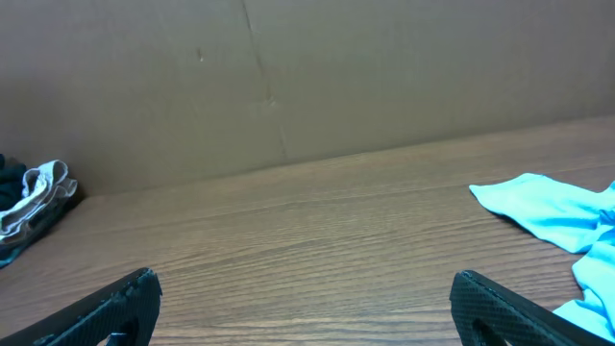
Relative to the gripper, the blue cloth seen at column 567, row 212 is on the right.
For the fingertips to be even with the blue cloth seen at column 567, row 212, the arm must advance 22.1 cm.
